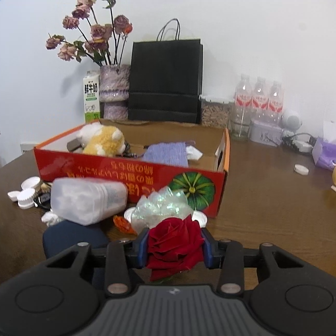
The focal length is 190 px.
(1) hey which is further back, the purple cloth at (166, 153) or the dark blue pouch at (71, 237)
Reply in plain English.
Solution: The purple cloth is farther.
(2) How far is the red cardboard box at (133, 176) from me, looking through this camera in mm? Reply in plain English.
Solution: About 247 mm.
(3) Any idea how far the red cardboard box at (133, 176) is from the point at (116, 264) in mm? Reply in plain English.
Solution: Somewhere around 181 mm.
